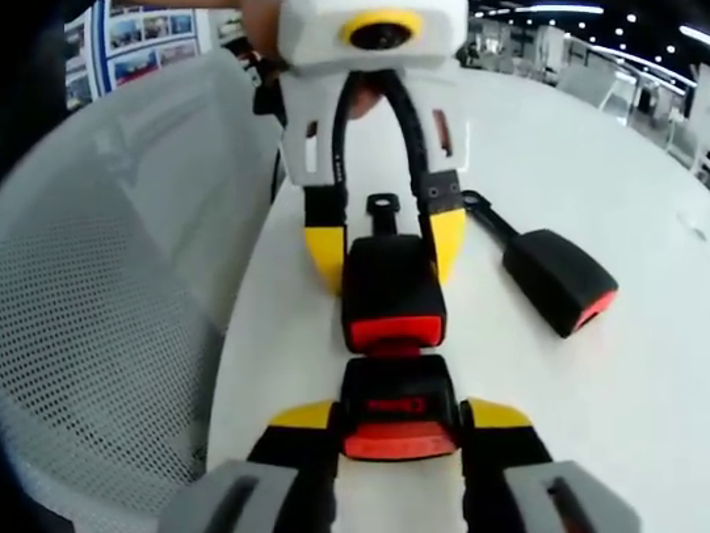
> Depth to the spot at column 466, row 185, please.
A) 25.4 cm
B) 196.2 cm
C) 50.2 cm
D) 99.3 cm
A
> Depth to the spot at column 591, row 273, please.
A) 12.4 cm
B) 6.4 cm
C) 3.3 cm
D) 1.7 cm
A
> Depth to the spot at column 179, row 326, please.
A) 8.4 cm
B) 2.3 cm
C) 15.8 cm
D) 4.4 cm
C
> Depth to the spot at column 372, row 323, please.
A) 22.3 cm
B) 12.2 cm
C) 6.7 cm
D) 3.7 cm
B
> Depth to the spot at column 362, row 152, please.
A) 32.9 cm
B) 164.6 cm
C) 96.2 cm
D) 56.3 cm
A
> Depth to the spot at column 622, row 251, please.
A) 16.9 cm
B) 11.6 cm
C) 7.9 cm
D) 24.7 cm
A
